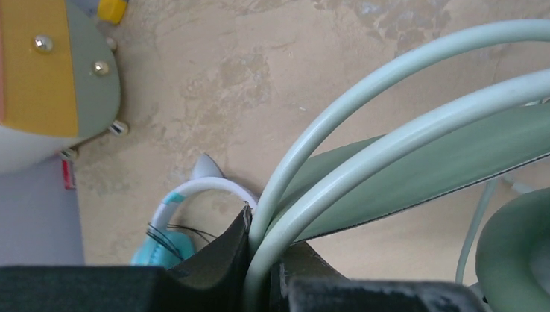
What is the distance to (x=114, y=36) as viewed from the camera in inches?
22.02

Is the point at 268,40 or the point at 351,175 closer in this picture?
the point at 351,175

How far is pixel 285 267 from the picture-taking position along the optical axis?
83 millimetres

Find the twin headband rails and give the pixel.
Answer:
(352, 96)

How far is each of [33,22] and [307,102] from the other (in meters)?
0.353

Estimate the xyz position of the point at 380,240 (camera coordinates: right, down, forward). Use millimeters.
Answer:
(113, 90, 337)

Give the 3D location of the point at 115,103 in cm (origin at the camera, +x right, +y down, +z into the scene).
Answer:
(-24.0, -7.9, 49.0)

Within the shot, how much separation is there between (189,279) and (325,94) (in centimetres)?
33.8

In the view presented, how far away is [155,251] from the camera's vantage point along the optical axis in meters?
0.378

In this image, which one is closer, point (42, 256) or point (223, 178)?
point (223, 178)

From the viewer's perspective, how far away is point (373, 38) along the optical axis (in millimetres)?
365

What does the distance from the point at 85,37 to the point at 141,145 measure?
0.175 metres

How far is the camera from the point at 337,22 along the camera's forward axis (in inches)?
15.19

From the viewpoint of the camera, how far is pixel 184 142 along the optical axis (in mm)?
465

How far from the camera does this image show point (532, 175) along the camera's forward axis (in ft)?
0.939

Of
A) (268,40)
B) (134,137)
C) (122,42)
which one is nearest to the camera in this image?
(268,40)

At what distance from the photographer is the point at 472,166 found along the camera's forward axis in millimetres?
103

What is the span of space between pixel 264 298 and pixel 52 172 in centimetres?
61.3
